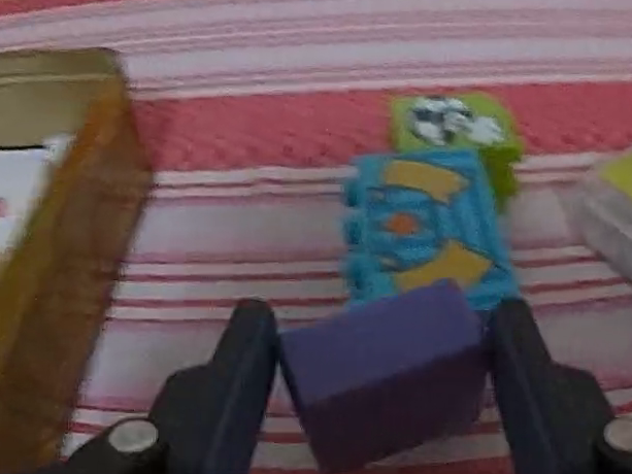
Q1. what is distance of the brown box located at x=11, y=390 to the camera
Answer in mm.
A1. I'd say 124 millimeters.

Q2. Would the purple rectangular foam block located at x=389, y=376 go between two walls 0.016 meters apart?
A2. no

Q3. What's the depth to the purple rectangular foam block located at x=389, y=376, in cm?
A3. Maybe 10.8 centimeters.

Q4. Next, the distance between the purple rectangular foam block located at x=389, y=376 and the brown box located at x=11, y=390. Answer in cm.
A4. ~9.2 centimeters

